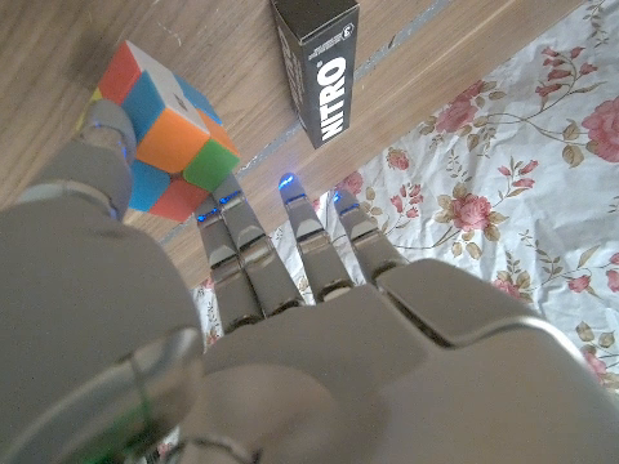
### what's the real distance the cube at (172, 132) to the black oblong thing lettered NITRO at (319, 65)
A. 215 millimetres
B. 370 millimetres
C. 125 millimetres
C

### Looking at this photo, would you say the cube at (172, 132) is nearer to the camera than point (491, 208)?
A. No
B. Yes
B

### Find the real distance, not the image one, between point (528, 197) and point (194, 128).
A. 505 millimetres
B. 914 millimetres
A

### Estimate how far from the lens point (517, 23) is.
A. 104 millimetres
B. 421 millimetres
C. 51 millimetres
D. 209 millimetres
B

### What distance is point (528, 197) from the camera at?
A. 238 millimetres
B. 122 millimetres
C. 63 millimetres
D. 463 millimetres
D

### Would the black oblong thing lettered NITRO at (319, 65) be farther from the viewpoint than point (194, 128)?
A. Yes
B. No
A

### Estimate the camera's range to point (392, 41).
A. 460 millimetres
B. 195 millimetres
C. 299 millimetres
C

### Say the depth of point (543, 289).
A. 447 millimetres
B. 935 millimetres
A

